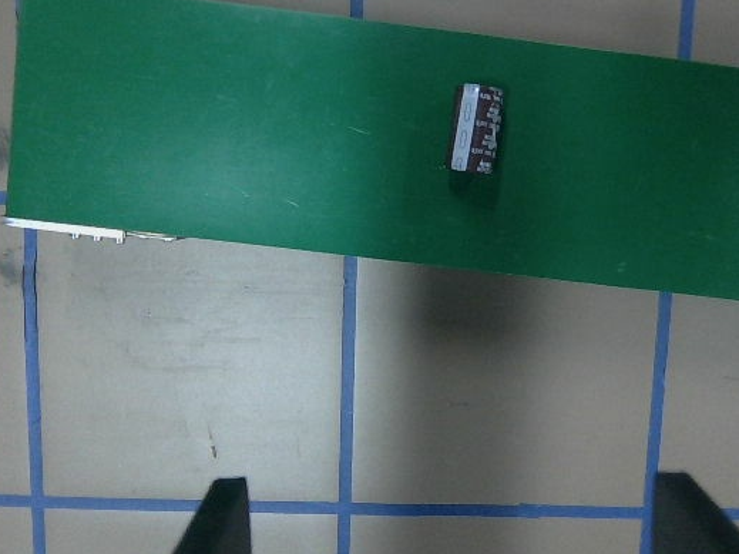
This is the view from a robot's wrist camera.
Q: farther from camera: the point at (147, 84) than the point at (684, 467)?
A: No.
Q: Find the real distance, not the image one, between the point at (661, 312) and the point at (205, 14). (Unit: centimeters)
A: 39 cm.
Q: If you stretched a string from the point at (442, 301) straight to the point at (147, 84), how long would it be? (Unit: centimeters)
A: 26 cm.
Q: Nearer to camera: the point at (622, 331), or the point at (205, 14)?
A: The point at (205, 14).
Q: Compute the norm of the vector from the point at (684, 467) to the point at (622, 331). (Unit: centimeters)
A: 12 cm.
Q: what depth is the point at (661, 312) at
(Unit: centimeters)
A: 50 cm.
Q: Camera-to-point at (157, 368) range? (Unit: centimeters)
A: 52 cm.
